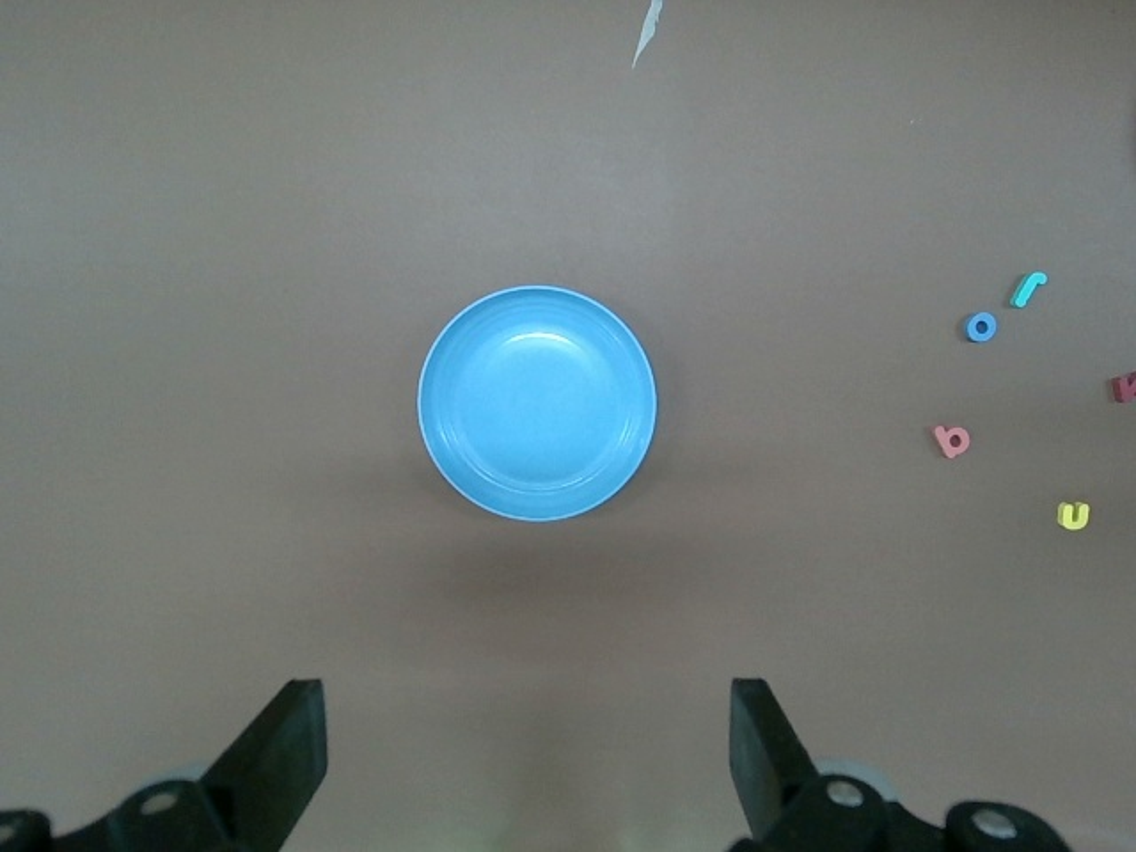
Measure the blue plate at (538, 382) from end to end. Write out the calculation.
Physical size ≈ 19.6 cm
Endpoints: (419, 403), (655, 403)
Apparent size = 655 - 419 = 236 px
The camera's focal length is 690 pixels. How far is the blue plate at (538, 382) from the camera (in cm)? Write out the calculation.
Distance from the camera = focal length × physical size / apparent size = 690 × 19.6 / 236 = 57.3 cm
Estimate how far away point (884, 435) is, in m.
0.61
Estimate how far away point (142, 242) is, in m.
0.56
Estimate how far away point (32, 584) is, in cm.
61.3
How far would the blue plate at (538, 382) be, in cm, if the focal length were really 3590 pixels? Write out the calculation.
Distance from the camera = focal length × physical size / apparent size = 3590 × 19.6 / 236 = 298.2 cm
